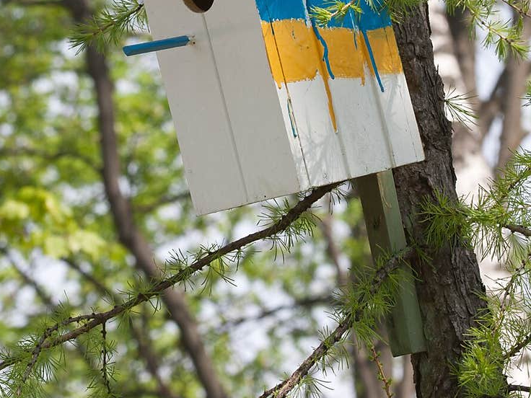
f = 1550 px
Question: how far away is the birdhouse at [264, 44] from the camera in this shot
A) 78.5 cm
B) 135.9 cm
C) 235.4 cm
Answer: B

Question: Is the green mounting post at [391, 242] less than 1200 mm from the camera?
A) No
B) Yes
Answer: A

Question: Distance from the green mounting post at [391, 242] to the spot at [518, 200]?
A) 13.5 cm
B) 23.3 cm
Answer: A

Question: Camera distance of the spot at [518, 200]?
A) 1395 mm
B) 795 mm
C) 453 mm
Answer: A

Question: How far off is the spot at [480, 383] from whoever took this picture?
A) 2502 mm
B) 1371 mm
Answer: B

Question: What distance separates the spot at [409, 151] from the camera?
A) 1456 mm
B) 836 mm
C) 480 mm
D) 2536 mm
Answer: A

